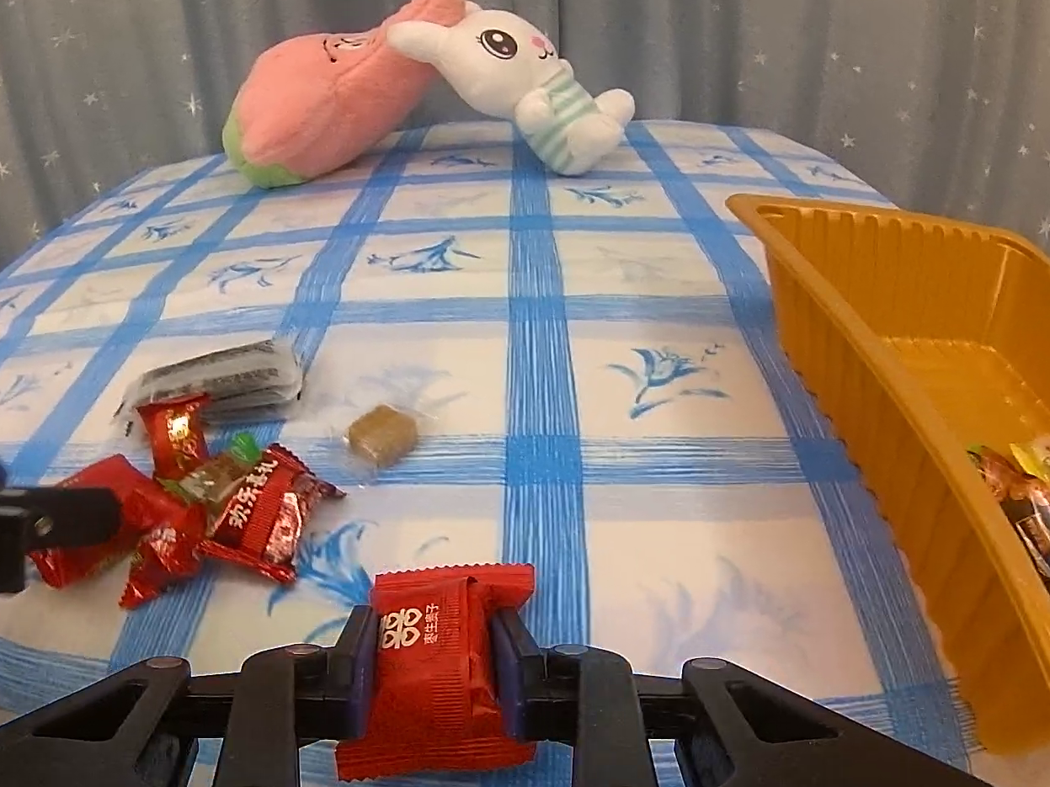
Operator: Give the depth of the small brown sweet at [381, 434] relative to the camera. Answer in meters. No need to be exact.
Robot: I'd say 0.23 m.
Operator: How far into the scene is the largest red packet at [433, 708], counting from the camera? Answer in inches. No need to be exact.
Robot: Its depth is about 5 in.
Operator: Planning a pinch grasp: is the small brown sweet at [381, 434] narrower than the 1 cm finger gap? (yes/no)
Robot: no
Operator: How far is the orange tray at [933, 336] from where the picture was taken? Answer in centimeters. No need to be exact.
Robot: 25 cm, roughly.
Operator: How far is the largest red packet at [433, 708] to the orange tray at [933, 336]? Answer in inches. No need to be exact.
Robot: It comes to 13 in.
